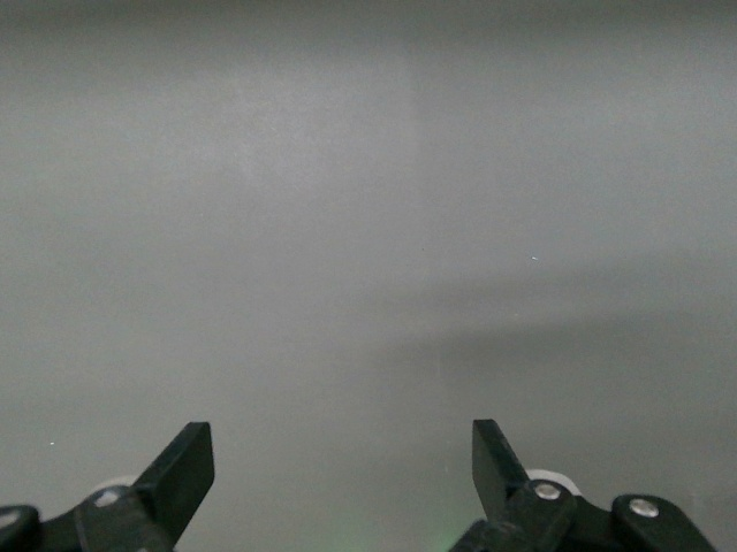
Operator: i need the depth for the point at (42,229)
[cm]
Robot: It's about 57 centimetres away.
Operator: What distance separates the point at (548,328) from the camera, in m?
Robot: It's roughly 0.59 metres from the lens.
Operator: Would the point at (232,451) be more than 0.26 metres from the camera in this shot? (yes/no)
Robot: yes
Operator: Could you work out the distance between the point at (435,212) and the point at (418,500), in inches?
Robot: It comes to 16 inches.
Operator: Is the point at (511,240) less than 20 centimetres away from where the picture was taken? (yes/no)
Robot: no
